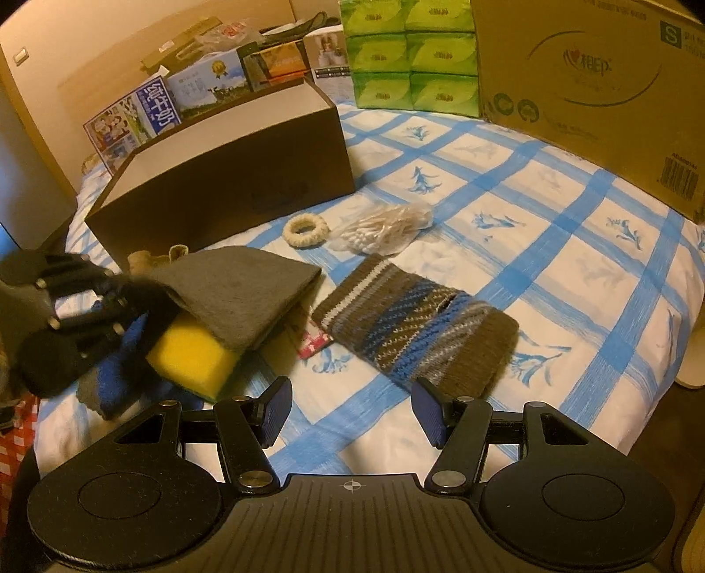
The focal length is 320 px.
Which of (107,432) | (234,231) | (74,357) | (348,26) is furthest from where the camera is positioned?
(348,26)

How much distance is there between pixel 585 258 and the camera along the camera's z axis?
0.26 meters

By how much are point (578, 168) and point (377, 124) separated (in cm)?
34.4

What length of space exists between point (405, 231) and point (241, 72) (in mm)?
766

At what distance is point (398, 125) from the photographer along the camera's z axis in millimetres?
502

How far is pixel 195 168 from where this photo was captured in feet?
1.02

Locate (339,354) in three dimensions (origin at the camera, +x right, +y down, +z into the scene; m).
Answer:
(-0.010, 0.039, 0.258)

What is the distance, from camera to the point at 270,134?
0.31m

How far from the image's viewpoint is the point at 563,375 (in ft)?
0.66

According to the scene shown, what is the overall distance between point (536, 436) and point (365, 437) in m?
0.16

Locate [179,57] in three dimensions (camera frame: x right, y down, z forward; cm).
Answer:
(-75.0, -107.3, 98.4)

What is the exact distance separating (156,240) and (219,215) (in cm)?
9.2

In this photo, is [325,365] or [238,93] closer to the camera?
[325,365]

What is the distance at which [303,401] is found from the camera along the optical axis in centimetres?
23.9

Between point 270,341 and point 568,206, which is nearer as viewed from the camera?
point 270,341

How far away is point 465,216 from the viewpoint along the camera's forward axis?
32.7 centimetres

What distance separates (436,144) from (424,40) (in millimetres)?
221

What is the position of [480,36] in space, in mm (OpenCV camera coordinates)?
(202, -418, 358)

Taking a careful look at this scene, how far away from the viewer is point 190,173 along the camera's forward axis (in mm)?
313

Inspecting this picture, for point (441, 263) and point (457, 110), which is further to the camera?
point (457, 110)

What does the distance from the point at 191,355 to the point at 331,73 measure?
672 millimetres

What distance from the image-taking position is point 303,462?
20.9cm

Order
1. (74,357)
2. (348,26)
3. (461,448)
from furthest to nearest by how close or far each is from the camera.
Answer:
(348,26) > (74,357) > (461,448)
